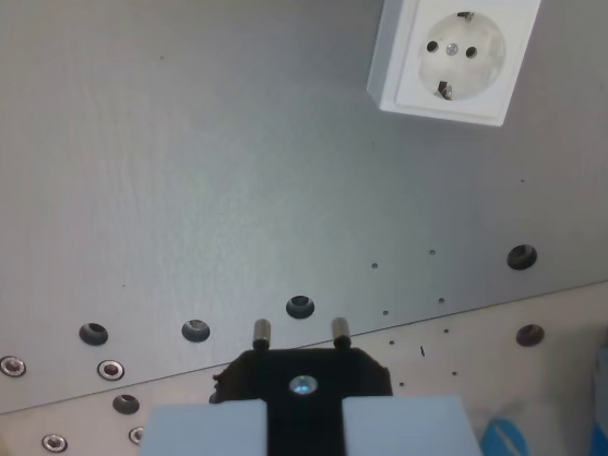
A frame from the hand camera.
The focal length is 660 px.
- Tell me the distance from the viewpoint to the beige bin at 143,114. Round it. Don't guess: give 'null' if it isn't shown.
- null
